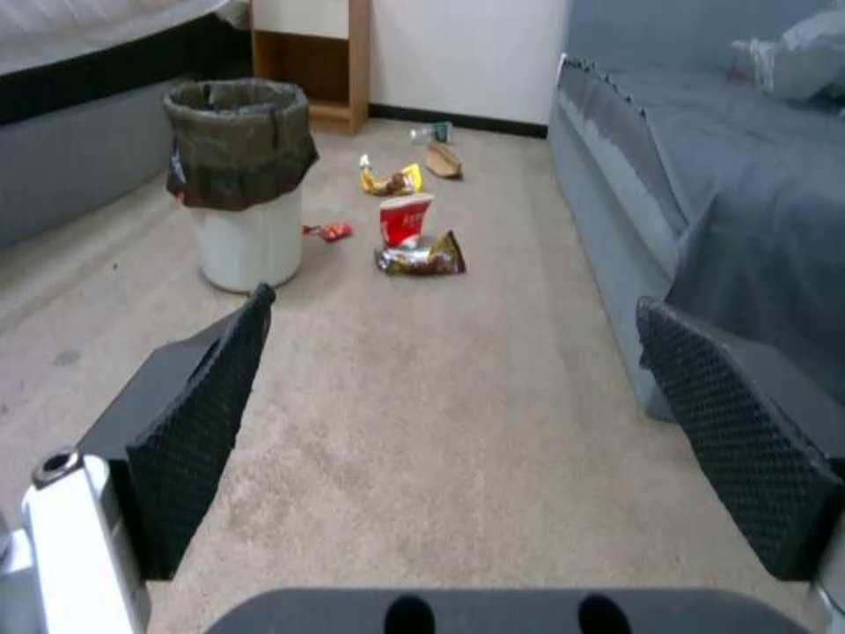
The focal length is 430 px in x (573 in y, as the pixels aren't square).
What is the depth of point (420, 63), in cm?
189.2
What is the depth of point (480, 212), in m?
1.24
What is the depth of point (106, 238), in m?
0.96
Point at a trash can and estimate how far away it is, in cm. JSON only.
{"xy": [245, 152], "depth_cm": 72.3}
